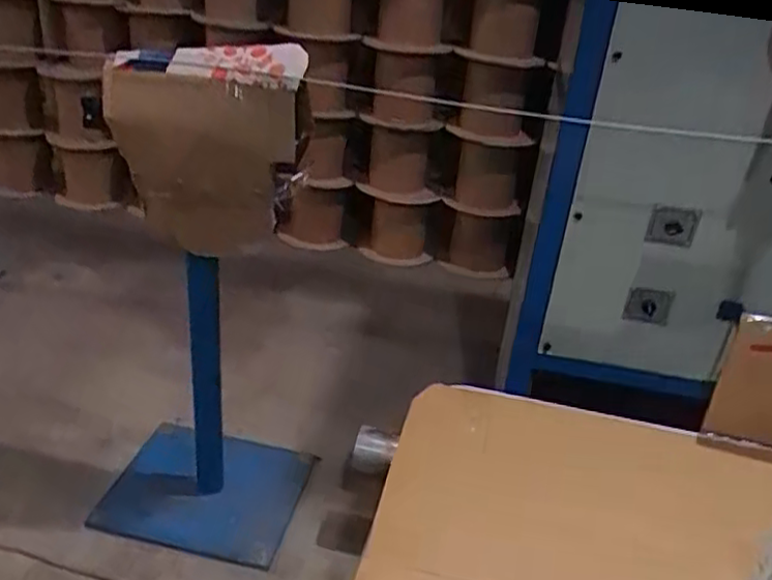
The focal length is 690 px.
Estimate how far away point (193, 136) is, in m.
1.16
